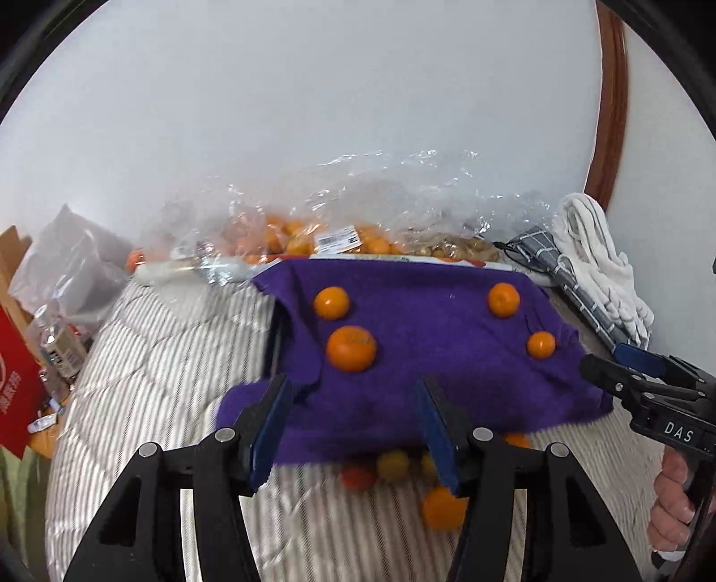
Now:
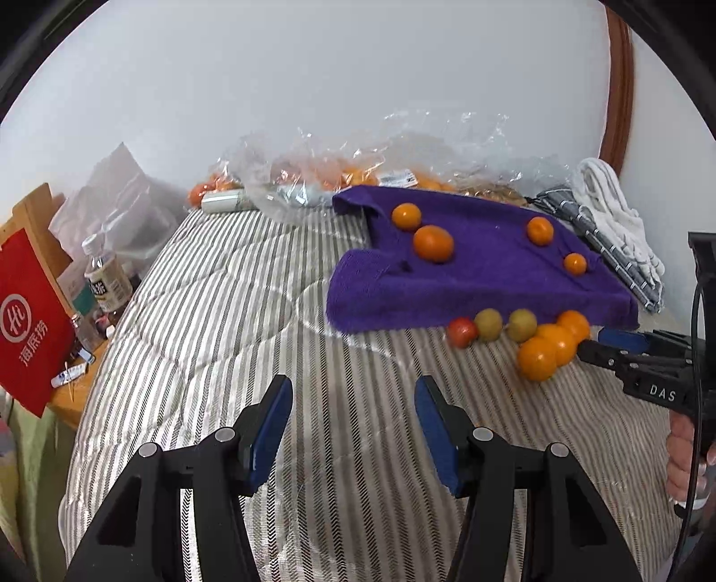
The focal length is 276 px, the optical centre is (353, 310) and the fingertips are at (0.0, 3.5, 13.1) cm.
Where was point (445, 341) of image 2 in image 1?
[341, 481]
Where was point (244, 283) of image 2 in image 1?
[157, 390]
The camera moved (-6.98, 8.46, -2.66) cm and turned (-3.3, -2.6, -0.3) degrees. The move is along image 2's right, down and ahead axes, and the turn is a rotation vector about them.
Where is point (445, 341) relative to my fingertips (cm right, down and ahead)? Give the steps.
In image 1: (341, 481)
Lens distortion: too large to triangulate
Estimated depth: about 19.7 cm
Right of the camera: about 6.9 cm
Down from the camera: about 2.3 cm
From the fingertips = (right, down, depth) - fingertips = (6.9, 2.3, 19.7) - (0.0, 3.5, 13.1) = (6.9, -1.2, 6.6) cm
If I closed now, would that point be between the fingertips? no
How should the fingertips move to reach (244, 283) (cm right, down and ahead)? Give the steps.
In image 1: (157, 390)
Lens distortion: too large to triangulate
Estimated depth: about 23.5 cm
Right of the camera: about -9.9 cm
Down from the camera: about -2.4 cm
From the fingertips = (right, down, depth) - fingertips = (-9.9, -2.4, 23.5) - (0.0, 3.5, 13.1) = (-9.9, -5.9, 10.4) cm
If I closed now, would that point be between the fingertips? no
